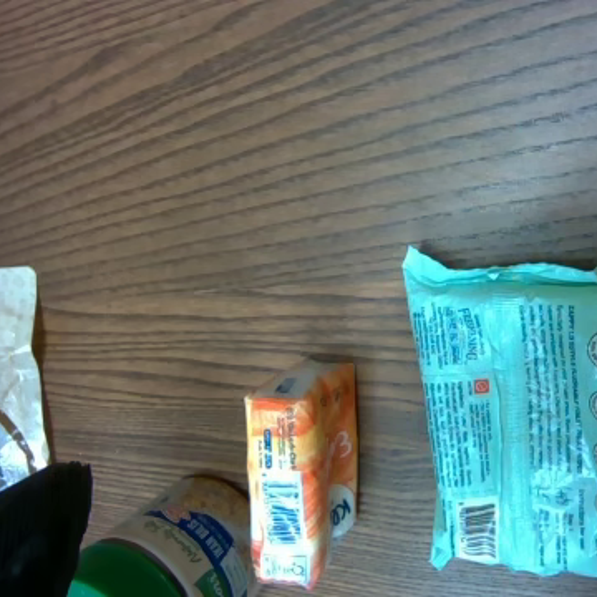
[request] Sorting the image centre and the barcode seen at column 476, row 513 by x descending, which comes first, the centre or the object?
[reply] the object
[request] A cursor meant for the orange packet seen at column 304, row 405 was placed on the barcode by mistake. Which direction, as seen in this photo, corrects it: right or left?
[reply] left
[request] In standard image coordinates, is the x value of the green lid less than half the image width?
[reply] yes
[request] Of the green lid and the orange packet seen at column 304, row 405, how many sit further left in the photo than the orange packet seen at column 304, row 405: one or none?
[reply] one
